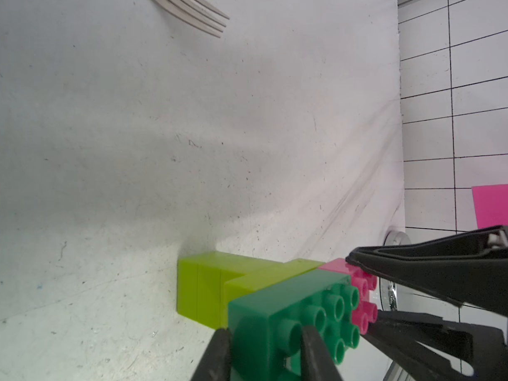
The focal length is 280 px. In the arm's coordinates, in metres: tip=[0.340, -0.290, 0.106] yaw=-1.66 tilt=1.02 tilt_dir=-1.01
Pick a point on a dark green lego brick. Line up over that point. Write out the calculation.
Dark green lego brick: pixel (317, 299)
Going straight down, the gripper lands at: (260, 338)
Gap right in the picture: about 0.023 m
Gap up in the picture: about 0.008 m
Picture right, in the arm's axes = (cos(yaw), sin(yaw)) = (cos(-1.66), sin(-1.66)) = (-0.089, -0.996)
Picture up, in the arm's axes = (-sin(yaw), cos(yaw)) = (0.996, -0.089)
Move = gap right * picture right + gap up * picture up = 0.023 * (-0.089, -0.996) + 0.008 * (0.996, -0.089) = (0.006, -0.024) m
Target = tip + move = (0.340, -0.290) + (0.006, -0.024) = (0.346, -0.314) m
Length of the move = sqrt(0.006^2 + (-0.024)^2) = 0.025 m
Already lined up (within 0.02 m)? 0.025 >= 0.02, so no
